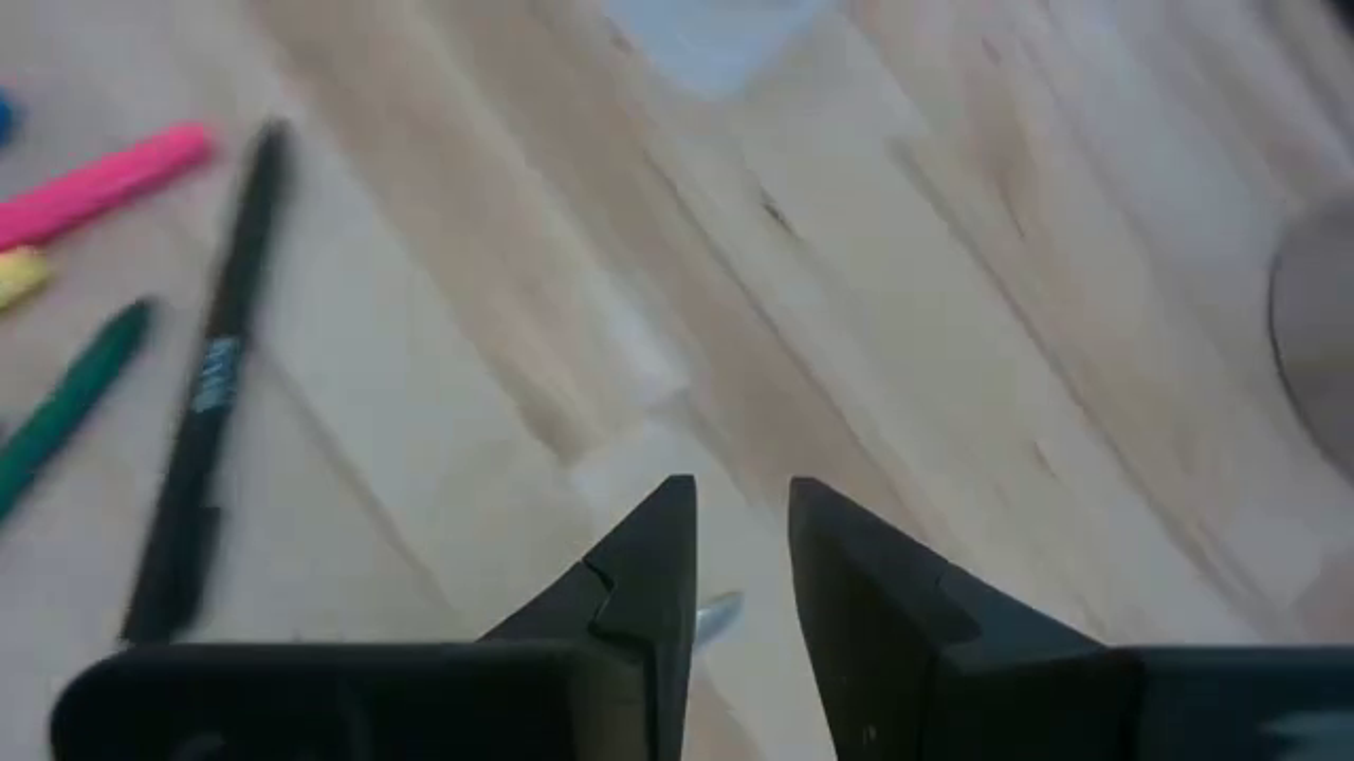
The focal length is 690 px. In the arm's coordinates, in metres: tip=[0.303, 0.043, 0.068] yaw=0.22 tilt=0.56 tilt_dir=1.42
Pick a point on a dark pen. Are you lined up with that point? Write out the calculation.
Dark pen: at (208, 381)
Going straight down, the gripper lands at: (649, 499)
Error right in the picture ≈ -0.112 m
Error up in the picture ≈ 0.028 m
Picture right, in the arm's axes = (cos(yaw), sin(yaw)) = (cos(0.22), sin(0.22)) = (0.976, 0.218)
Picture up, in the arm's axes = (-sin(yaw), cos(yaw)) = (-0.218, 0.976)
Move = error right × picture right + error up × picture up = -0.112 × (0.976, 0.218) + 0.028 × (-0.218, 0.976) = (-0.115, 0.003) m
Target = tip + move = (0.303, 0.043) + (-0.115, 0.003) = (0.188, 0.046) m
Length of the move = √((-0.115)² + 0.003²) = 0.115 m
Lined up (within 0.02 m)? 0.115 ≥ 0.02, so no
